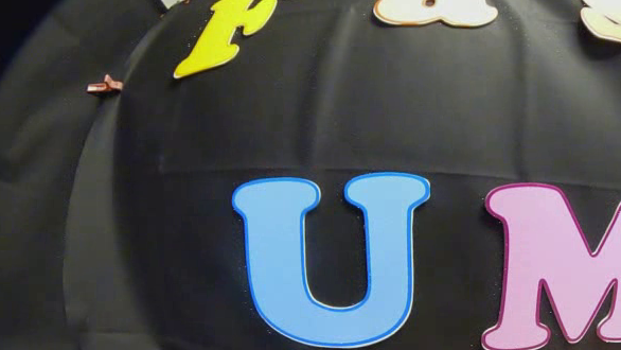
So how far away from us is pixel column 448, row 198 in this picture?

Approximately 0.467 m.

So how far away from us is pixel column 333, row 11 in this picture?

Approximately 0.657 m.

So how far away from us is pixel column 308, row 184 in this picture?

Approximately 0.541 m.

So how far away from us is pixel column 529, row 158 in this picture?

Approximately 0.434 m.

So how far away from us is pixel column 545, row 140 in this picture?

Approximately 0.431 m.

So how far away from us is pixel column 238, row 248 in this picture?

Approximately 0.570 m.

